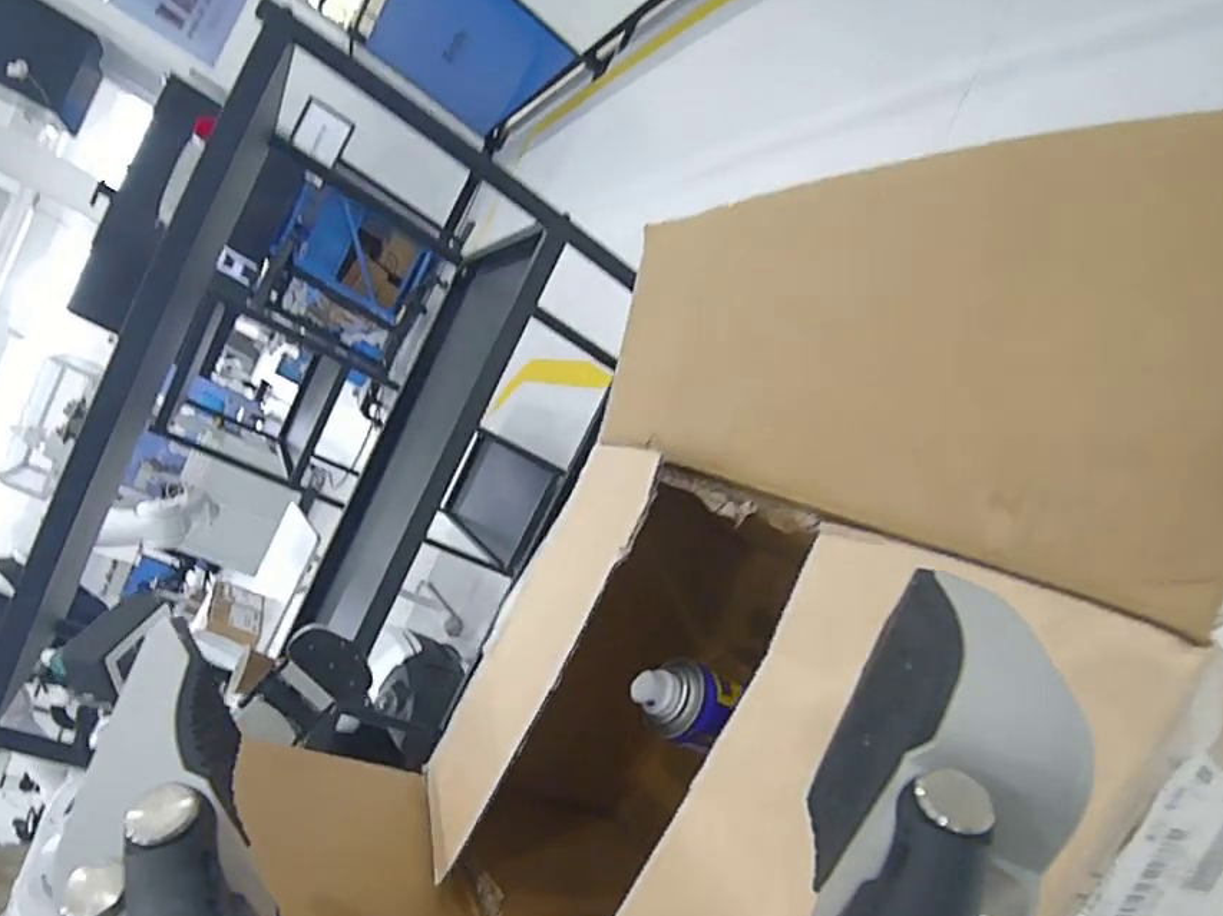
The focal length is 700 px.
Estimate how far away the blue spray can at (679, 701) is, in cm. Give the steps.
Physical size ≈ 3.8 cm
Edges: (661, 732), (702, 665)
Apparent size = sqrt((702 - 661)^2 + (732 - 665)^2) = 79 px
Depth = focal length * physical size / apparent size = 700 * 3.8 / 79 = 33.7 cm
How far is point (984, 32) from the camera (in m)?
1.44
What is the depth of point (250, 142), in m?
0.70
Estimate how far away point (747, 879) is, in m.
0.22
